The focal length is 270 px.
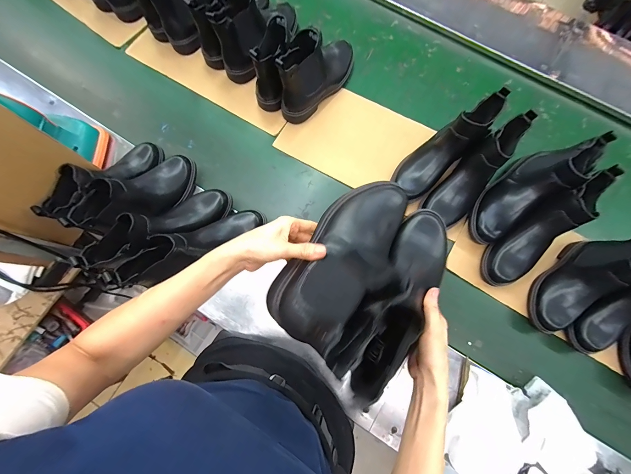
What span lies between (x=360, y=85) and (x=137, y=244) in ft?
2.313

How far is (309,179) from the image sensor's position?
0.708 m

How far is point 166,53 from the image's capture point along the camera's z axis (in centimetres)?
79.5

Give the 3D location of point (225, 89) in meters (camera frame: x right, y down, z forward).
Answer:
(-0.253, -0.414, 0.771)

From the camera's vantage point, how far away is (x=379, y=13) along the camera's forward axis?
82.8cm

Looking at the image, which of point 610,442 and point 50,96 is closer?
point 610,442

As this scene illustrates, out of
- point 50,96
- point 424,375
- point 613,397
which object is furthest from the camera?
point 50,96

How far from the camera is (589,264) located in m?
0.577

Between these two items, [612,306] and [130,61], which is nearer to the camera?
[612,306]

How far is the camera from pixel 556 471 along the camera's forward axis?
19.33 inches

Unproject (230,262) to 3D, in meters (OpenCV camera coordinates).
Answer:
(-0.105, 0.031, 0.338)

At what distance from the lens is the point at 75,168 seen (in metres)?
0.512

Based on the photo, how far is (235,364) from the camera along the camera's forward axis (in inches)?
15.96

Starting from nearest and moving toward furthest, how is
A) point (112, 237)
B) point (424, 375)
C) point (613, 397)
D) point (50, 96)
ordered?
point (424, 375)
point (112, 237)
point (613, 397)
point (50, 96)

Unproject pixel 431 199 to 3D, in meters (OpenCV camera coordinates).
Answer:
(0.271, -0.087, 0.642)

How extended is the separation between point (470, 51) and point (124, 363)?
1.079 metres

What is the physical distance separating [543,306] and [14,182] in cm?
134.4

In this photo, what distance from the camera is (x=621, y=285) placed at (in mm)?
542

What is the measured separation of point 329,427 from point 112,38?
4.243 feet

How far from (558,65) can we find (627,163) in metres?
0.326

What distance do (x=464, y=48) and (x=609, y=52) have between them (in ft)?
1.313

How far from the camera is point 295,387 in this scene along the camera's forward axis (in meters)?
0.386

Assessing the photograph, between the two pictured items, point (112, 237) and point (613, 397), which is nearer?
point (112, 237)
